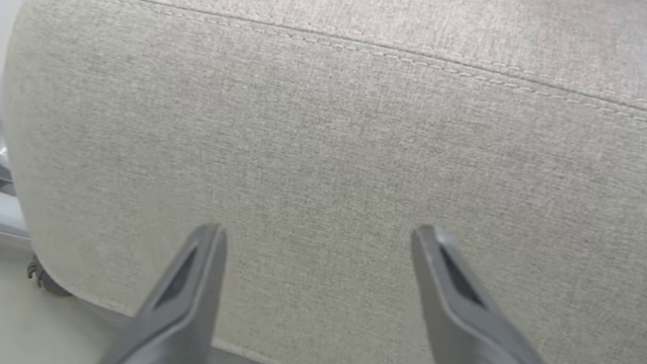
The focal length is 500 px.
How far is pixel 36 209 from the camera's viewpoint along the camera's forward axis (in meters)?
0.335

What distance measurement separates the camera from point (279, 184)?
251 millimetres

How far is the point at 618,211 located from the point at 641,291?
0.040 metres

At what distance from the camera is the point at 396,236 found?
242mm

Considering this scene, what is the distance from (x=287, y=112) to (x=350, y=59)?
0.039 metres

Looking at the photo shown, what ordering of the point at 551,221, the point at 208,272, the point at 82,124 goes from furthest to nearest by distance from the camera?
the point at 82,124, the point at 551,221, the point at 208,272

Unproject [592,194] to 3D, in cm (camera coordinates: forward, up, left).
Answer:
(20.9, -0.5, -11.5)

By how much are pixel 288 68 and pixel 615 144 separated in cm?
14.8

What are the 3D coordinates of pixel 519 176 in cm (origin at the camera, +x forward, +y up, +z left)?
(21.6, 0.2, -8.6)

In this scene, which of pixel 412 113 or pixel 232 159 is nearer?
pixel 412 113

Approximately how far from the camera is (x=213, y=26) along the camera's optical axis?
0.822 feet

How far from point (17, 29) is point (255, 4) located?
157 millimetres

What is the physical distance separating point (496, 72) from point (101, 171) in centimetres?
22.0

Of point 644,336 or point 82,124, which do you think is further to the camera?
point 82,124

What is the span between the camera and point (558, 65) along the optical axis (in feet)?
0.716

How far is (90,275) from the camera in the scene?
13.43 inches

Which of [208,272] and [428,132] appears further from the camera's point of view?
[428,132]

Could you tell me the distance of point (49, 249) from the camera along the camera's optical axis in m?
0.350

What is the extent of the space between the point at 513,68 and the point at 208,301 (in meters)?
0.180

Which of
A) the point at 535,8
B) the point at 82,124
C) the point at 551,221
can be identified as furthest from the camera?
the point at 82,124

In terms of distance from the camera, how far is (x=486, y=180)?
0.220 metres

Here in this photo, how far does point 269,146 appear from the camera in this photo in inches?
9.67

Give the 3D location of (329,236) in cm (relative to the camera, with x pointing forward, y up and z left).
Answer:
(25.5, -2.8, -0.3)
